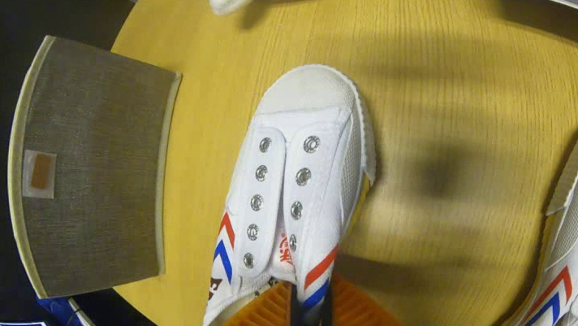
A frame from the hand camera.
Q: distance camera the grey fabric storage box seen at (97,163)
(a) 0.07 metres
(b) 0.13 metres
(c) 0.21 metres
A: c
Q: From the wooden table seen at (433,58), how far is pixel (122,269)?
(a) 0.56 metres
(b) 0.37 metres
A: b
Q: Depth-wise, the wooden table seen at (433,58) or pixel (361,51): which comes first?
(a) pixel (361,51)
(b) the wooden table seen at (433,58)
A: b
Q: Tell me the distance from the viewpoint to pixel (380,122).
(a) 0.16 metres
(b) 0.08 metres
(c) 0.04 metres
(d) 0.32 metres
A: a
